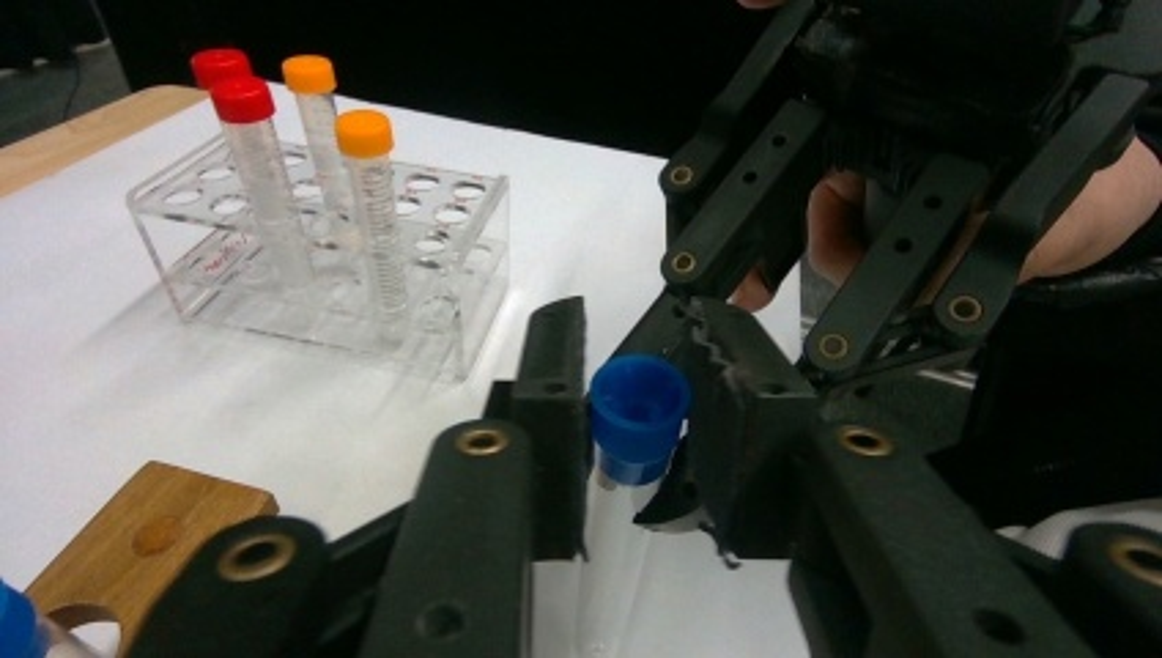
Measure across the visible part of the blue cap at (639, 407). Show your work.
Real size ≈ 2.2 cm
Edges: (639, 355), (639, 486)
Apparent size = 486 - 355 = 131 px
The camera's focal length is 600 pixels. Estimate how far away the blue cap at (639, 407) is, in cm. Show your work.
Distance from the camera = focal length * real size / apparent size = 600 * 2.2 / 131 = 10.1 cm
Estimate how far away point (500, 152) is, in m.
0.478
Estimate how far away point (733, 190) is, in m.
0.132
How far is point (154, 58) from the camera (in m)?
1.229
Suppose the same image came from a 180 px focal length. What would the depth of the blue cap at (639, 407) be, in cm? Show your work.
Distance from the camera = focal length * real size / apparent size = 180 * 2.2 / 131 = 3.0 cm
